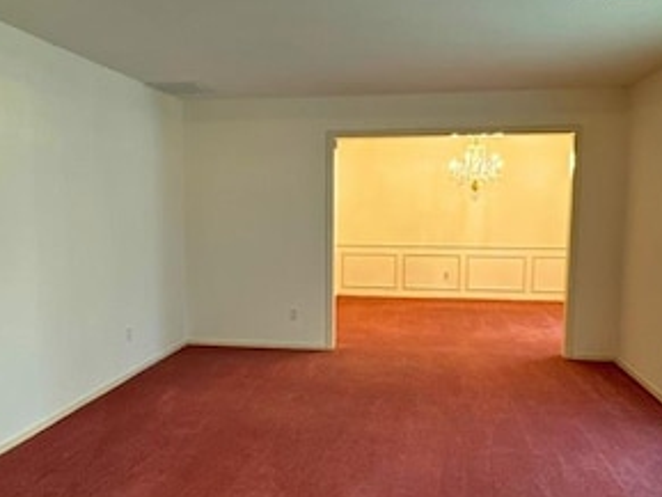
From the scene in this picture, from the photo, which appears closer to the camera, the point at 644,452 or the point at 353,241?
the point at 644,452

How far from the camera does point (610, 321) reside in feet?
17.6

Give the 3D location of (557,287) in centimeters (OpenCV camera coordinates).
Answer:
(323, 56, 867)

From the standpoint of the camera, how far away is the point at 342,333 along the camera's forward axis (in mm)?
6528

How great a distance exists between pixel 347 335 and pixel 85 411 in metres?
3.00

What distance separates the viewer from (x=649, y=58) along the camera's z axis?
414 centimetres

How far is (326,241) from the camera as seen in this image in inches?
223

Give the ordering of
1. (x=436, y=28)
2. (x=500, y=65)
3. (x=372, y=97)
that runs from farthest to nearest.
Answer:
(x=372, y=97) → (x=500, y=65) → (x=436, y=28)

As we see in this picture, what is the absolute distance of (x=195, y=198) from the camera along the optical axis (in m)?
5.83

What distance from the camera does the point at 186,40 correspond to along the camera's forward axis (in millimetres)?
3602

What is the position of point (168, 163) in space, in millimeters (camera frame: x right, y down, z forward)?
(-1465, -756, 5480)

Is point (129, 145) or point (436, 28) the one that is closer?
point (436, 28)

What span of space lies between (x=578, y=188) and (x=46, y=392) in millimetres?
4453

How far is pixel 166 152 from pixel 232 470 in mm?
3206

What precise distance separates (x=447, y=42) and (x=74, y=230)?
2670mm

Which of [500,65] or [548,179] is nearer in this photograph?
[500,65]

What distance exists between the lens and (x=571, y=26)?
3.36 meters

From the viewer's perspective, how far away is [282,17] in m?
3.18

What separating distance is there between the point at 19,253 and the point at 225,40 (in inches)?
67.9

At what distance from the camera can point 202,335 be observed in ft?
19.5

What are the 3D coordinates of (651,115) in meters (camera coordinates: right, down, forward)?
(2.44, -1.01, 4.68)

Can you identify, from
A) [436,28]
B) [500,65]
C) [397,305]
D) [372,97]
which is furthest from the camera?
[397,305]

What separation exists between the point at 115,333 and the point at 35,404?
1.01 meters
